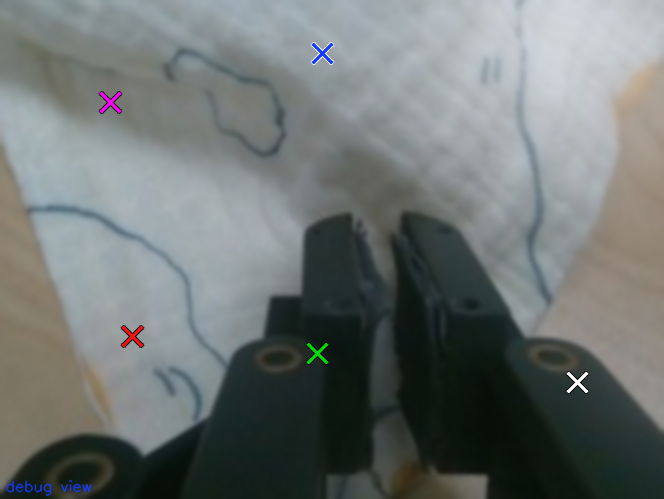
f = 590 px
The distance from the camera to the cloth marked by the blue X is 5 in.
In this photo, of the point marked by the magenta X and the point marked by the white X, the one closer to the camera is the point marked by the white X.
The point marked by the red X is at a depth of 4 in.
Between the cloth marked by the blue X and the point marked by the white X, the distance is 3 in.
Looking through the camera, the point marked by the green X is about 3 in away.
